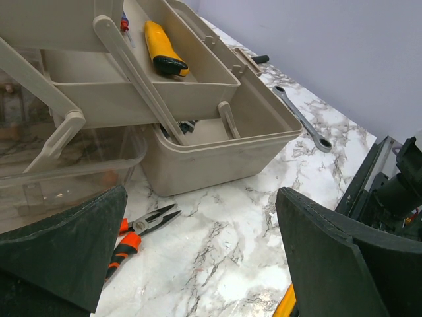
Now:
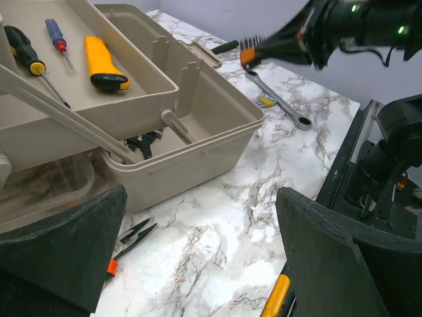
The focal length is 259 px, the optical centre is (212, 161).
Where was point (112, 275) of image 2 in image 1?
[135, 250]
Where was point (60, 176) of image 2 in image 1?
[94, 147]
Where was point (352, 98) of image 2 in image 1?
[369, 131]
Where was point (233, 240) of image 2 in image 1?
[251, 241]
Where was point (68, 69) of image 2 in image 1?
[130, 47]
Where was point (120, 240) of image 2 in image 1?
[146, 219]
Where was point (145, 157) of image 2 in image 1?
hidden
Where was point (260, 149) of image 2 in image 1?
[282, 161]
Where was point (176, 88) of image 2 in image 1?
[238, 83]
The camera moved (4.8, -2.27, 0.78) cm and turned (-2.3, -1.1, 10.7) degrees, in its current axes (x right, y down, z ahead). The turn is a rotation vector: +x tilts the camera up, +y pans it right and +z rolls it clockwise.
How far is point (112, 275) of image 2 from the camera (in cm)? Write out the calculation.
Same point in image 1: (135, 250)
Lens distortion: small
Corrected for the turn = (135, 250) rotated by (2.3, 1.1, -10.7) degrees = (158, 250)
Shift in x = 158 − 112 = 46 px
Pixels from centre = 158 − 212 = -54 px
Depth = (focal length × move right − pixels from centre × move ahead) ÷ shift = (259 × 4.8 − (-54) × 0.78) ÷ 46 = (1243.2 − (-42.12)) ÷ 46 = 1285.32 ÷ 46 = 27.9 cm
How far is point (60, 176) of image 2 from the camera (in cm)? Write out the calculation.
Same point in image 1: (94, 147)
Lens distortion: small
Corrected for the turn = (94, 147) rotated by (2.3, 1.1, -10.7) degrees = (98, 158)
Shift in x = 98 − 60 = 38 px
Pixels from centre = 98 − 212 = -114 px
Depth = (focal length × move right − pixels from centre × move ahead) ÷ shift = (259 × 4.8 − (-114) × 0.78) ÷ 38 = (1243.2 − (-88.92)) ÷ 38 = 1332.12 ÷ 38 = 35.1 cm
